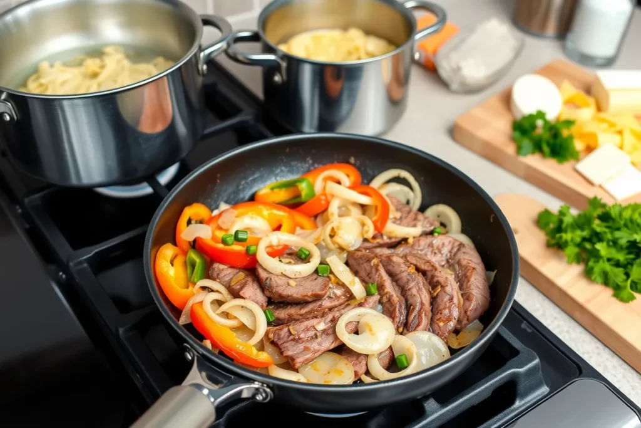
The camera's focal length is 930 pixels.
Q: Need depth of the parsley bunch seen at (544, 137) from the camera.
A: roughly 36.7 in
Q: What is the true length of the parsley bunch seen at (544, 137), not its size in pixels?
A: roughly 2.8 in
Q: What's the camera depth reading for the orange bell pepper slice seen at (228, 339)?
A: roughly 26.8 in
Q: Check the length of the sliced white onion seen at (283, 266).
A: roughly 2.0 in
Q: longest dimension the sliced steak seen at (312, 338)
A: roughly 3.2 in
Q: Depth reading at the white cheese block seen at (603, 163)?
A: roughly 35.5 in
